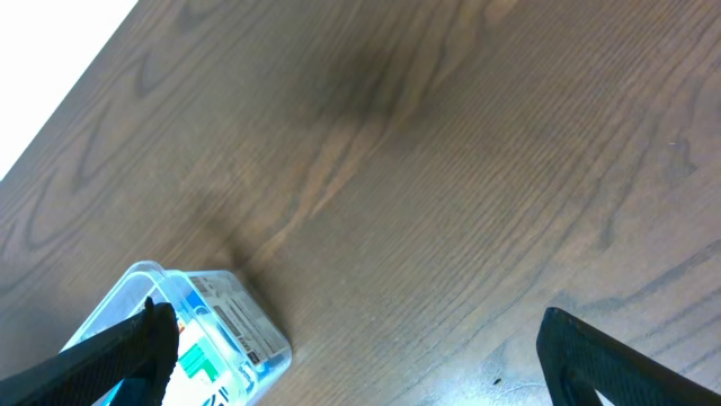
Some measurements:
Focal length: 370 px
the container @ (x=233, y=349) camera distance = 0.272 m
the container @ (x=233, y=349) left-right relation to gripper = Left
gripper-frame up/down to the container @ (x=233, y=349) = Down: 0.142 m
